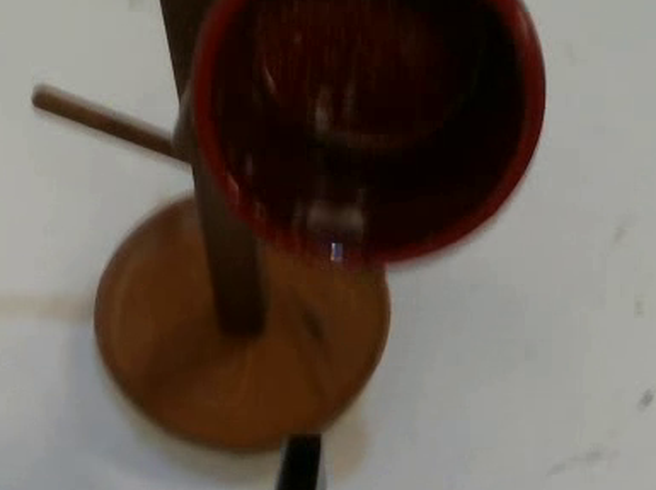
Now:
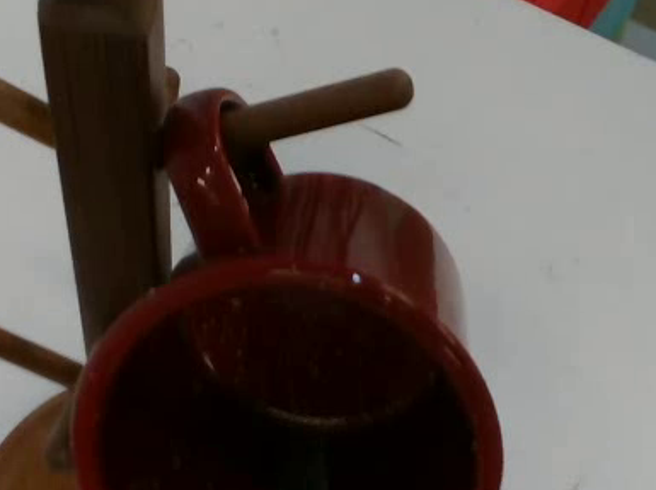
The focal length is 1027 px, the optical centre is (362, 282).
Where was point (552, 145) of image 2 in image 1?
out of view
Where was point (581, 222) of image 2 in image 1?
[593, 4]
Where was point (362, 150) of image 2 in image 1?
out of view
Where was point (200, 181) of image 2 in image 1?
out of view
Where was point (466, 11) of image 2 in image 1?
out of view
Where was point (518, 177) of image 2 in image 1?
out of view
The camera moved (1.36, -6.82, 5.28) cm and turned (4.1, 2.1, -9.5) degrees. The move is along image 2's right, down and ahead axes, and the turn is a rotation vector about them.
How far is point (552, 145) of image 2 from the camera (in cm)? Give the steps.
Same point in image 1: out of view, so can't triangulate
Depth ≈ 64.5 cm
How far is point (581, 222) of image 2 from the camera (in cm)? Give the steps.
Same point in image 1: (593, 4)
Lens distortion: small
With the camera's turn undone = (593, 4) rotated by (-4.1, -2.1, 9.5) degrees = (586, 121)
Shift in y = 121 - 222 = -101 px
Pixels from centre = 121 - 282 = -161 px
Depth = (focal length · move down - pixels from centre · move ahead) / shift = (1027 · (-6.82) - (-161) · 5.28) / (-101) = (-7004.14 - (-850.08)) / (-101) = -6154.06 / (-101) = 60.9 cm
